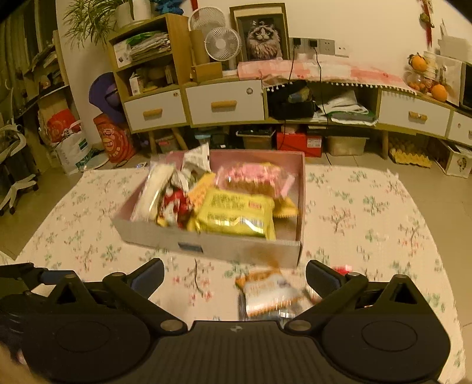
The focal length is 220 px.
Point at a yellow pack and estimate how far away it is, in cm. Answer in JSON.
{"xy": [236, 212], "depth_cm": 22.7}
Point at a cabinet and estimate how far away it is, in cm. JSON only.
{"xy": [224, 102], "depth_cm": 91.9}
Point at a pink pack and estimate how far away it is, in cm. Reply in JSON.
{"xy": [255, 177], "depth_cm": 25.9}
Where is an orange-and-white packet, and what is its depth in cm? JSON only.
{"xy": [267, 292], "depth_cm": 17.8}
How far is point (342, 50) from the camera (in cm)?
83.8
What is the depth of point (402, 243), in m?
0.229
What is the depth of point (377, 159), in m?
0.952
